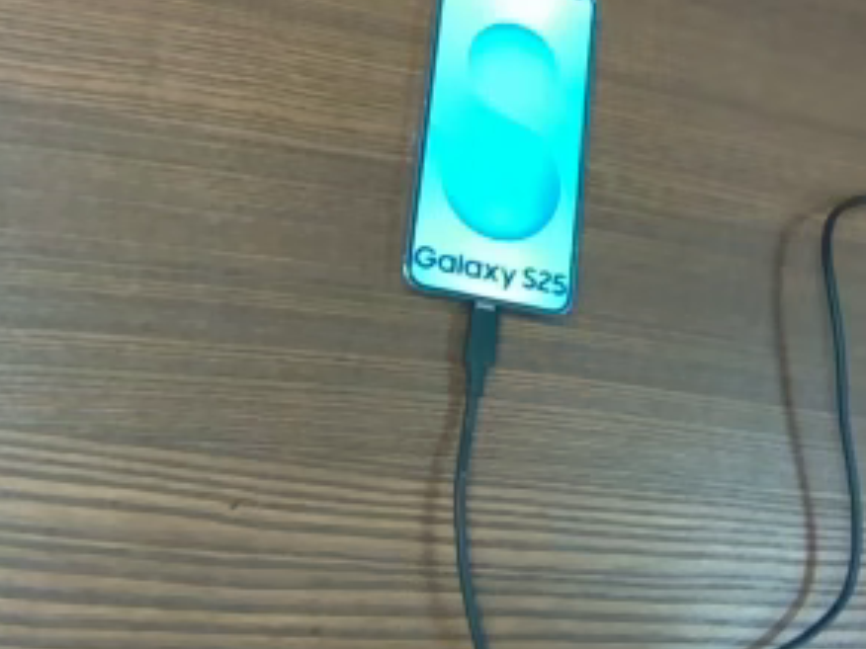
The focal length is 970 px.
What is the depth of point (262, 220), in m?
0.36
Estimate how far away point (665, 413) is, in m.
0.40
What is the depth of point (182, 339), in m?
0.35
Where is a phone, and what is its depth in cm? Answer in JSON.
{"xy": [514, 28], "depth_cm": 39.8}
